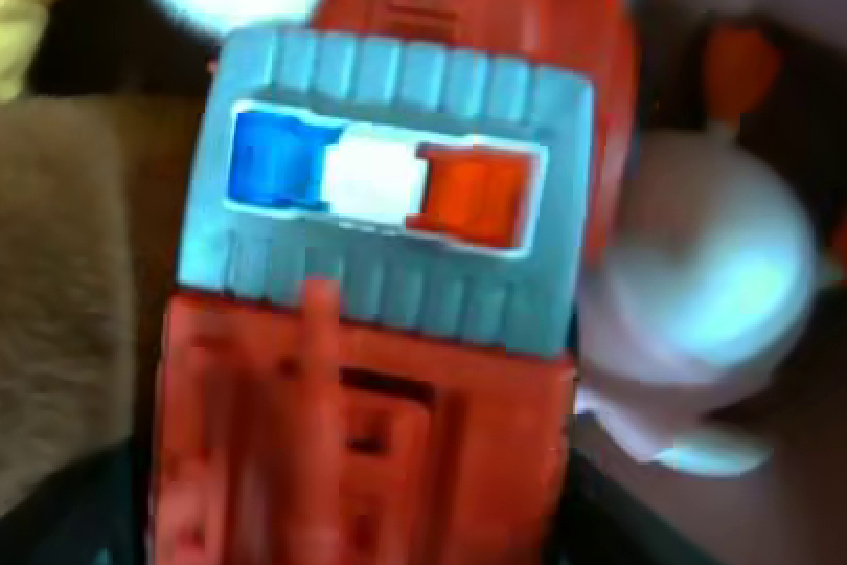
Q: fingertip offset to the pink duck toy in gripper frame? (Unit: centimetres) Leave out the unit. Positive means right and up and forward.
5.9, 1.4, 2.2
